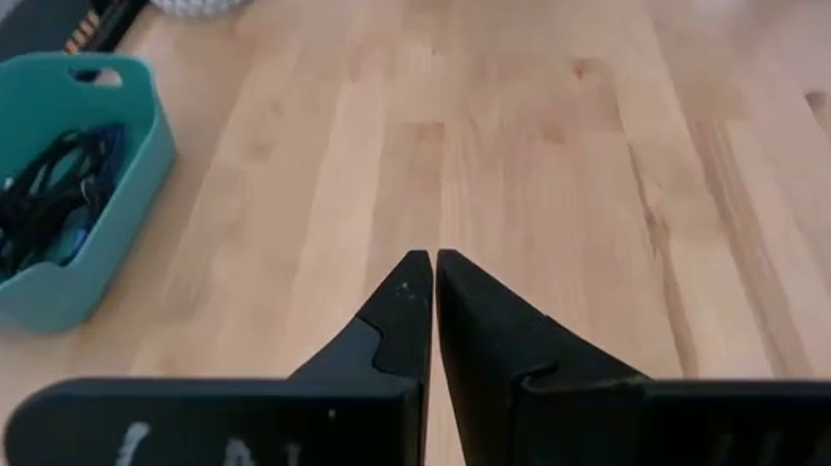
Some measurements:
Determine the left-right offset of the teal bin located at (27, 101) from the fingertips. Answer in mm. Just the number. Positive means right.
-297
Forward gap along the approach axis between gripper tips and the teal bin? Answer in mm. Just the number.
309
